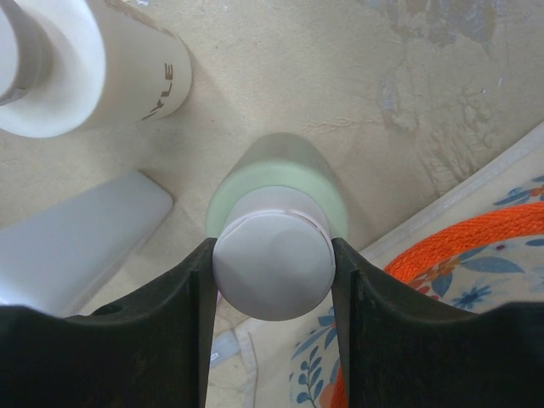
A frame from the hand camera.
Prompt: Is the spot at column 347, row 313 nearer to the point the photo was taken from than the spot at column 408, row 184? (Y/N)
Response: Y

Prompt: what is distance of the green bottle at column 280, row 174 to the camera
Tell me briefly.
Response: Roughly 14.9 centimeters from the viewpoint.

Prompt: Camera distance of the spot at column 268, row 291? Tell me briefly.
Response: Maybe 13.0 centimeters.

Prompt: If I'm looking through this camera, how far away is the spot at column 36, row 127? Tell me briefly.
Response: I'd estimate 13.8 centimeters.

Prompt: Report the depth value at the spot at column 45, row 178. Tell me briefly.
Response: Somewhere near 28.3 centimeters.

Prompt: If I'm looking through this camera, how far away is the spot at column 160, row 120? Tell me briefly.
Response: About 26.3 centimeters from the camera.

